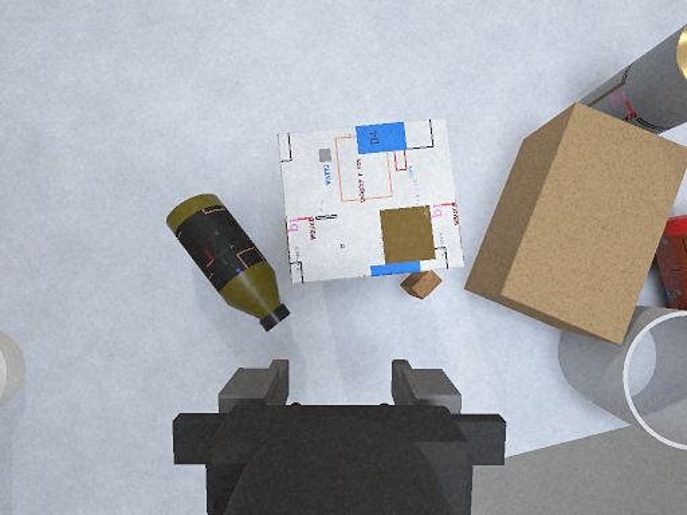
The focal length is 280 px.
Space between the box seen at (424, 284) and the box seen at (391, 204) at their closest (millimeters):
17 mm
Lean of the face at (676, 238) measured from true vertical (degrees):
12 deg
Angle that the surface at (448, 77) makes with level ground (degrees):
0 deg
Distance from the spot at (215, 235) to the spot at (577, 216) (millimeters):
326 mm
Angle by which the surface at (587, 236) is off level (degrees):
0 deg
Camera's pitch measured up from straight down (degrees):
3 deg
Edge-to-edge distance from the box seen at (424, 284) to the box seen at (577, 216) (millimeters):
45 mm
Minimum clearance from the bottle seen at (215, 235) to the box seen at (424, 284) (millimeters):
120 mm
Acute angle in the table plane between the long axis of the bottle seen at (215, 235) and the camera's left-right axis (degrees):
52 deg
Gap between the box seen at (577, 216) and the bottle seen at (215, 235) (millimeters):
191 mm
